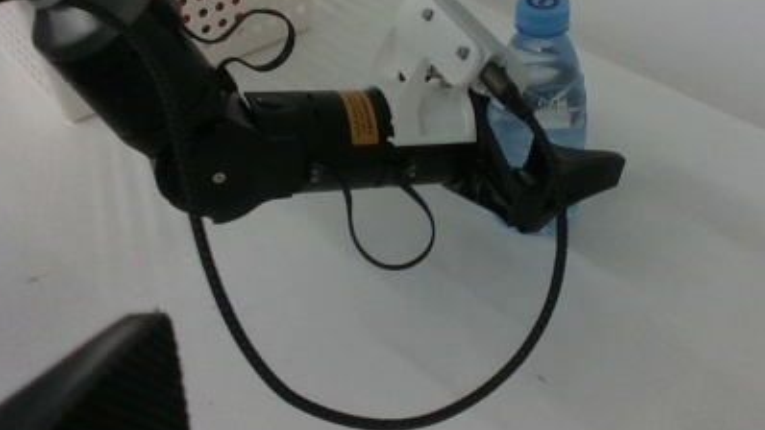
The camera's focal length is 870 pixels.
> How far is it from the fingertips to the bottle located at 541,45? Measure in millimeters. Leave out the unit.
400
